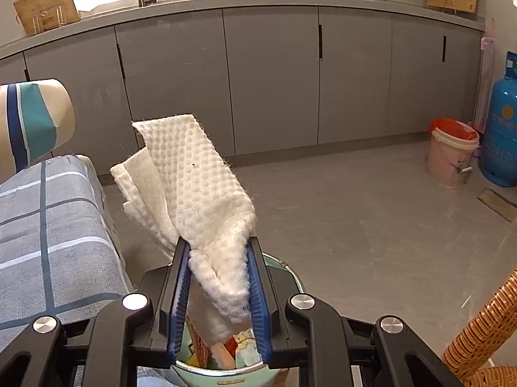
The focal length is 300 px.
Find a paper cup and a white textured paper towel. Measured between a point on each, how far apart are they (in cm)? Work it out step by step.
Paper cup: at (21, 120), depth ≈ 15.4 cm
White textured paper towel: at (177, 185), depth ≈ 12.7 cm
Gap across the image ≈ 11.0 cm
Depth gap = 15.4 - 12.7 = 2.7 cm
Total distance = √(gap across the image² + depth gap²) = √(11.0² + 2.7²) = 11.3 cm
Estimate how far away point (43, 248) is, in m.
0.335
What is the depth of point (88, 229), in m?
0.369
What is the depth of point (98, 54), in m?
1.060
